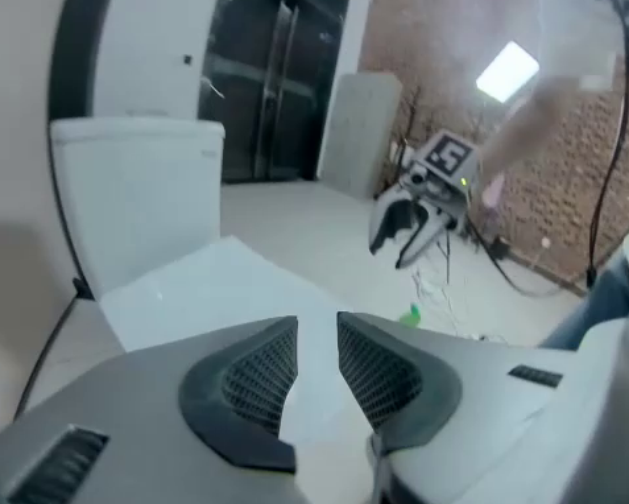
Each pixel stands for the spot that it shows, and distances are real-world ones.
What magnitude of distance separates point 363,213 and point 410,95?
192.5 cm

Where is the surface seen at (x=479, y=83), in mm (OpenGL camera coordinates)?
(1151, 1106, -820)

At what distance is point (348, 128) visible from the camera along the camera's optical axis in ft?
8.526

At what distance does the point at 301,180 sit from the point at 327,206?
1.215 m

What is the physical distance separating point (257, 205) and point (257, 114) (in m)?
1.303

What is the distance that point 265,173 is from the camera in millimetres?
2715

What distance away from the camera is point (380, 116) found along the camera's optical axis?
88.32 inches

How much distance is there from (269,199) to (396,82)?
239.3cm

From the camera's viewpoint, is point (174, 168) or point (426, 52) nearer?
point (174, 168)

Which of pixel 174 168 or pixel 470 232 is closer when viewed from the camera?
pixel 174 168

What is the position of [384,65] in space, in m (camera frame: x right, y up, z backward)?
(1.106, 2.870, -2.187)

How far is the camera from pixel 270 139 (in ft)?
8.073

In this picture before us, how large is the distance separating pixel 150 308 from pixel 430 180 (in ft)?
1.656

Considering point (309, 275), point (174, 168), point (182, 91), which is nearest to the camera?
point (174, 168)

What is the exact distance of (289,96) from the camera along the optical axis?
2.267m

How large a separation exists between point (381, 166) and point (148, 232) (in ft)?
10.199

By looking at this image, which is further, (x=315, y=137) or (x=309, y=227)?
(x=315, y=137)

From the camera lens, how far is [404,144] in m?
2.232

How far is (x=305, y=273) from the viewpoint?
117.8 centimetres

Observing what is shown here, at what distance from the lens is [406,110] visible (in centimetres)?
227.5

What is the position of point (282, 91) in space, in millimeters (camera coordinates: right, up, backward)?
(-447, 2153, -2157)

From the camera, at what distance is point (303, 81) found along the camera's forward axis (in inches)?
88.80

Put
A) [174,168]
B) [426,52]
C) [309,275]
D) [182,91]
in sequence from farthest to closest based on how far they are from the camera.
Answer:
[426,52] → [182,91] → [309,275] → [174,168]
